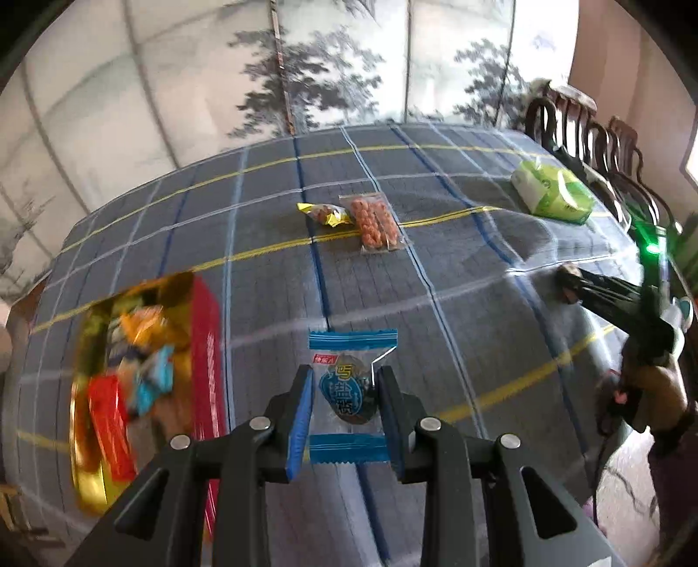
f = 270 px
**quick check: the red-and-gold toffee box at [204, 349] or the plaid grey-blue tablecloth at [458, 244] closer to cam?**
The red-and-gold toffee box.

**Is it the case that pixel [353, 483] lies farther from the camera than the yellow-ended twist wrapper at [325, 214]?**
Nope.

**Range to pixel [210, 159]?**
46.5 cm.

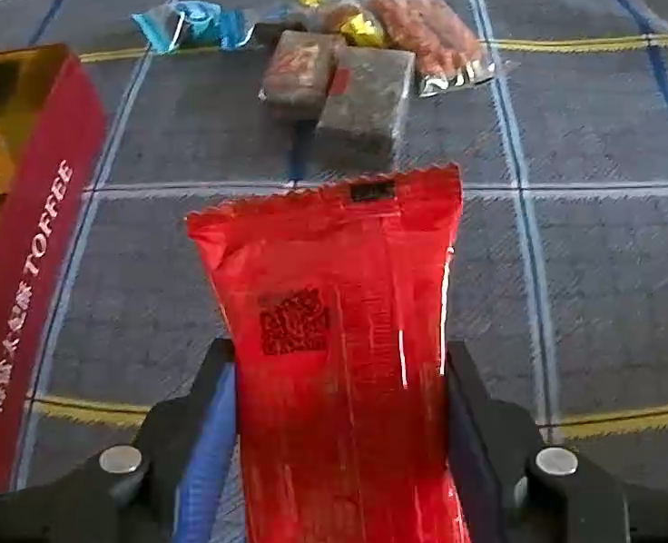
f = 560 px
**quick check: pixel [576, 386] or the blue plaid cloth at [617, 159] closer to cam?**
Pixel [576, 386].

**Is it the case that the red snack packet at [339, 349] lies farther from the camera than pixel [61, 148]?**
Nope.

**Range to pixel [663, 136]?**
25.4 cm.

